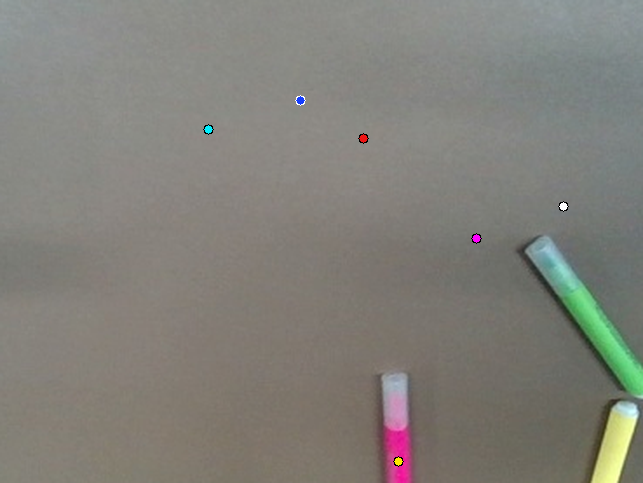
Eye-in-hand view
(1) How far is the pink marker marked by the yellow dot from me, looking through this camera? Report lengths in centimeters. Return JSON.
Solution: {"value_cm": 44.7}
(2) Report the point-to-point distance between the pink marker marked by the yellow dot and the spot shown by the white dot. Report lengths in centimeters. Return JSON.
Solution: {"value_cm": 19.1}
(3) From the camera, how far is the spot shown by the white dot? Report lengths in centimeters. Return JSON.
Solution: {"value_cm": 41.1}
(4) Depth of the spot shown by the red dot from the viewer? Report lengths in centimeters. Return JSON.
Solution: {"value_cm": 38.6}
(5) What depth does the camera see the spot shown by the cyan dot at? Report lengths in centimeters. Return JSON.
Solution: {"value_cm": 37.5}
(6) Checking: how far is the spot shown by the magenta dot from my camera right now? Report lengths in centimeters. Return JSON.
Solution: {"value_cm": 41.2}
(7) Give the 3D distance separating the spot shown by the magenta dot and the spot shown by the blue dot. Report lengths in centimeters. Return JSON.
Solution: {"value_cm": 13.3}
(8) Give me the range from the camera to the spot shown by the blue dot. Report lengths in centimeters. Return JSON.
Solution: {"value_cm": 37.6}
